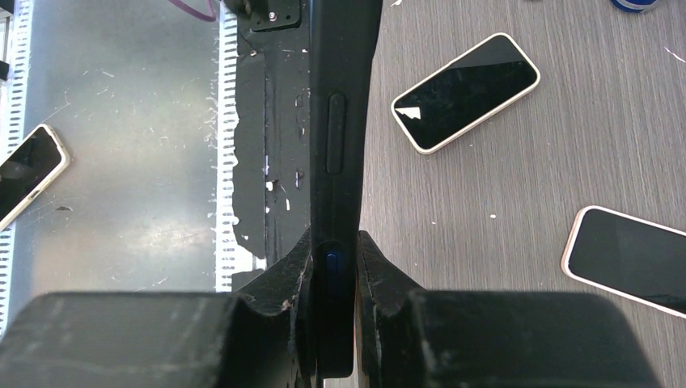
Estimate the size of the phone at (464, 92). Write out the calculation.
Physical size ≈ 15.2 cm
Edges: (404, 131), (525, 54)
Apparent size = √((525 - 404)² + (131 - 54)²) = 143 px
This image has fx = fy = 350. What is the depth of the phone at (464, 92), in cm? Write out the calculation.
Depth = focal length · physical size / apparent size = 350 · 15.2 / 143 = 37.2 cm
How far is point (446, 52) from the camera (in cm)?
40.4
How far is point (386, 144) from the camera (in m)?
0.408
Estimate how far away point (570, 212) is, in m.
0.356
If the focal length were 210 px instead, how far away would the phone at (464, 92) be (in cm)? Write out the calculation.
Depth = focal length · physical size / apparent size = 210 · 15.2 / 143 = 22.3 cm
